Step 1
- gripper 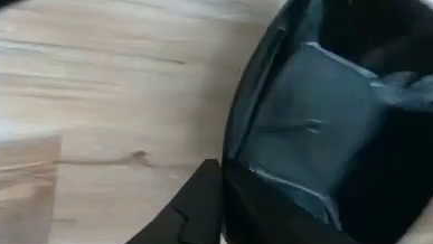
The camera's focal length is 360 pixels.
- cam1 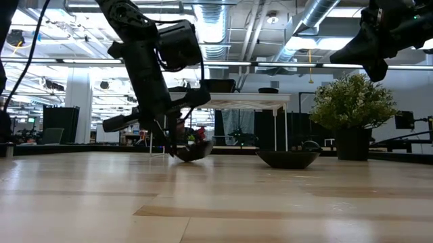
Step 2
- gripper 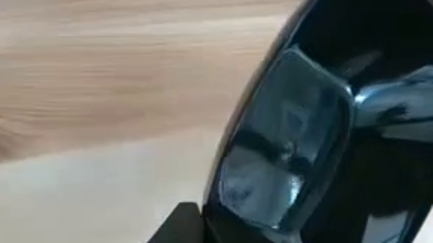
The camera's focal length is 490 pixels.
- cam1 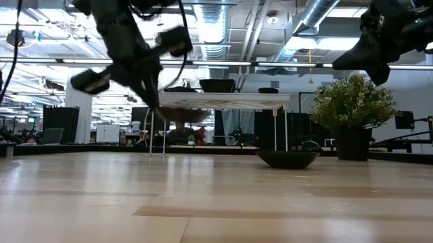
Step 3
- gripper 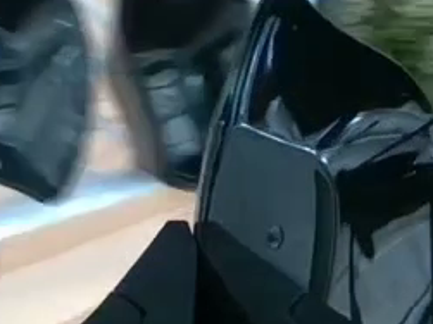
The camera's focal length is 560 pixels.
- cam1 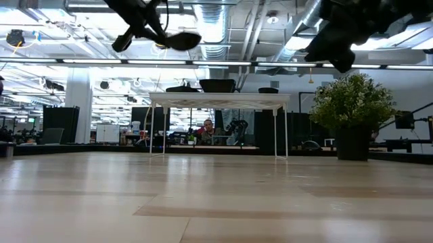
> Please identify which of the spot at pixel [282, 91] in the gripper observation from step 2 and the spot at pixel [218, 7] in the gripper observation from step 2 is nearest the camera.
The spot at pixel [282, 91] in the gripper observation from step 2
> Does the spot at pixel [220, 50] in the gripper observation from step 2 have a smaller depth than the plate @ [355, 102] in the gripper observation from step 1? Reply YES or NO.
NO
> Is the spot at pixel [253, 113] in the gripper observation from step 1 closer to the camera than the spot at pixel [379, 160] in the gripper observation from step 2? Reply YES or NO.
YES
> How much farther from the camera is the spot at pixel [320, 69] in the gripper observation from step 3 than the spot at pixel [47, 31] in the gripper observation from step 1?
5.0cm
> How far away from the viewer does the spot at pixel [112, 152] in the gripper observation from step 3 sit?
24.2cm
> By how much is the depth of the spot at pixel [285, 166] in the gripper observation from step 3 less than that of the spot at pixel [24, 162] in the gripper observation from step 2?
3.9cm
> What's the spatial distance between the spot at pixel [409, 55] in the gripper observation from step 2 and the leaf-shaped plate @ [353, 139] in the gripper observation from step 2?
2.9cm
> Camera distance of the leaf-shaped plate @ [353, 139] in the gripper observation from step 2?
14.0cm
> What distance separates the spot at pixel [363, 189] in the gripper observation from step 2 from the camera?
14.5cm
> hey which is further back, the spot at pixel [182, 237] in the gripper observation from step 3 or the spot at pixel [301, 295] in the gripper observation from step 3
The spot at pixel [182, 237] in the gripper observation from step 3
